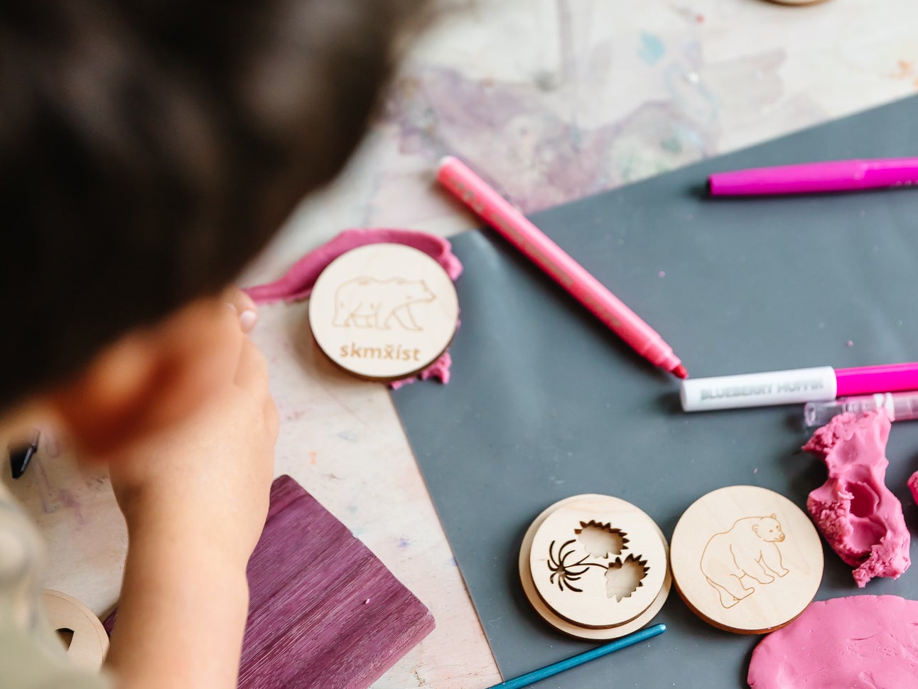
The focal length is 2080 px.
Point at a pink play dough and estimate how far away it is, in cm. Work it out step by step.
Pixel: (859, 496)
Edges: (843, 413), (875, 578)
Apparent span = √((875 - 843)² + (578 - 413)²) = 168 px
Physical span ≈ 6.5 cm
Distance = focal length × physical span / apparent span = 2080 × 6.5 / 168 = 80.5 cm
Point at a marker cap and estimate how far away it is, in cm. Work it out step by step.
Pixel: (759, 388)
Edges: (681, 396), (836, 382)
Apparent span = √((836 - 681)² + (396 - 382)²) = 156 px
Physical span ≈ 6.3 cm
Distance = focal length × physical span / apparent span = 2080 × 6.3 / 156 = 84.0 cm
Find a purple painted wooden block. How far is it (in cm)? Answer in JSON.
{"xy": [312, 628], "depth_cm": 77.9}
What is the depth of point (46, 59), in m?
0.50
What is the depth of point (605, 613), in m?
0.78
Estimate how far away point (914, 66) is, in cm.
93.8
